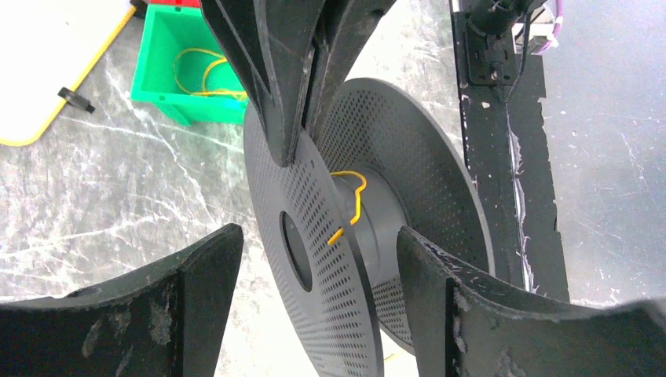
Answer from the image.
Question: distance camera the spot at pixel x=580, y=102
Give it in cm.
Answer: 47.8 centimetres.

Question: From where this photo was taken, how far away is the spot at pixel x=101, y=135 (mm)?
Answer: 439 millimetres.

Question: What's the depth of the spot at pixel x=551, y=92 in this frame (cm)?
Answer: 47.8 centimetres.

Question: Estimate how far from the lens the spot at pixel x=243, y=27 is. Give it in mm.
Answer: 124 millimetres.

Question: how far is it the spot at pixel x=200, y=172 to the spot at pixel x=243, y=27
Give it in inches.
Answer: 13.6 inches.

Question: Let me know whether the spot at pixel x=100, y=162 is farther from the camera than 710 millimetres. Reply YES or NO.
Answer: NO.

